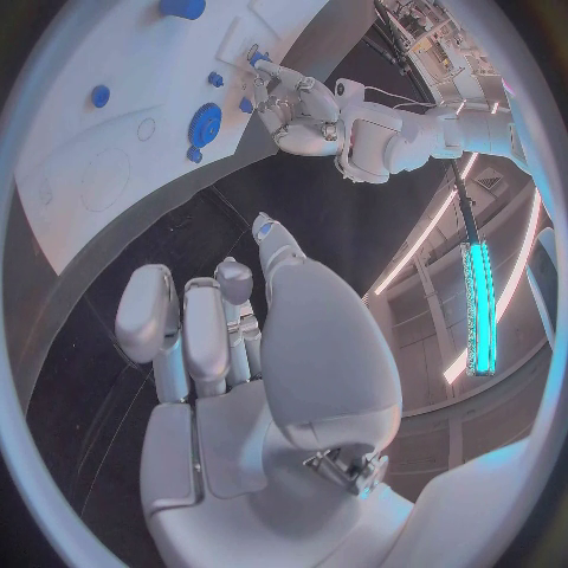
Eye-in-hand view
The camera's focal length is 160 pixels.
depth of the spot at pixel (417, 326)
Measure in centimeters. The spot at pixel (417, 326) sits about 205.8 cm away.
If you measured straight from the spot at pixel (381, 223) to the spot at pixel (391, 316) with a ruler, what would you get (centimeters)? It comes to 214.3 cm.
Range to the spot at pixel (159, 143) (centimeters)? Looks like 14.0 cm.
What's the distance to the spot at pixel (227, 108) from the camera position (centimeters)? Maybe 20.4 cm.
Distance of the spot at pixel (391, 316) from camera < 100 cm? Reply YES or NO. NO
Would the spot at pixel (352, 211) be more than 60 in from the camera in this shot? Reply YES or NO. NO
